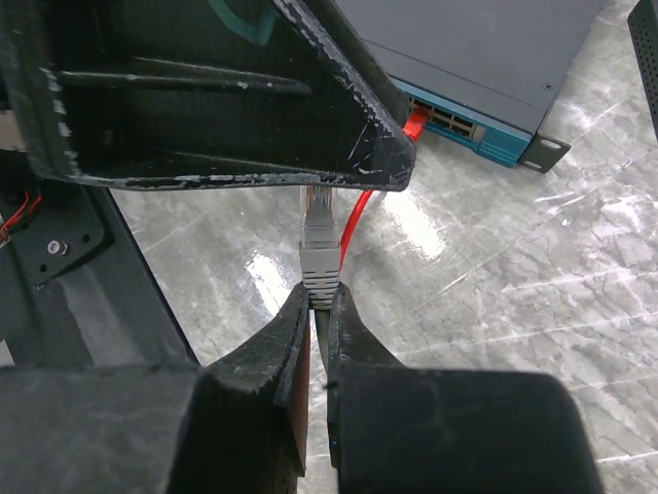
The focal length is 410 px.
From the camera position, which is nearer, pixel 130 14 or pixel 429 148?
pixel 130 14

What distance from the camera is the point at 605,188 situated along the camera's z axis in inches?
10.13

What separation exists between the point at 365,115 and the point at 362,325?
5.2 cm

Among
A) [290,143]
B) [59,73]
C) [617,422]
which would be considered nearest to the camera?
[59,73]

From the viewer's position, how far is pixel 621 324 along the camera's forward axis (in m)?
0.241

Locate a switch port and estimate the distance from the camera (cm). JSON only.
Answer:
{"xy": [458, 126], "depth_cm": 25.9}

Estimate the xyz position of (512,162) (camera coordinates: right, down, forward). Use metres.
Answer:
(0.113, -0.053, 0.259)

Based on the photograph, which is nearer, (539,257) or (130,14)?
(130,14)

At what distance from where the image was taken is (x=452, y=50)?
0.804 feet

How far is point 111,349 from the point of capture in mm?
287

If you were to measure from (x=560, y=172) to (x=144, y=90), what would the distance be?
0.256 metres

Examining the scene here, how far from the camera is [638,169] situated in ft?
0.840

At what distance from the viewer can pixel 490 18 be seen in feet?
0.804

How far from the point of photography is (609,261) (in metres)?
0.249

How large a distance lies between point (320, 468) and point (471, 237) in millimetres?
219

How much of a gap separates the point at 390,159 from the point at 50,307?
310mm

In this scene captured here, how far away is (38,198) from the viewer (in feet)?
1.029

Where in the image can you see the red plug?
(413, 122)

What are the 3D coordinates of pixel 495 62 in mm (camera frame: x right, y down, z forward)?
(94, -109, 239)

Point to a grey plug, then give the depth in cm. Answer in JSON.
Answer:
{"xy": [320, 248], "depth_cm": 13.0}
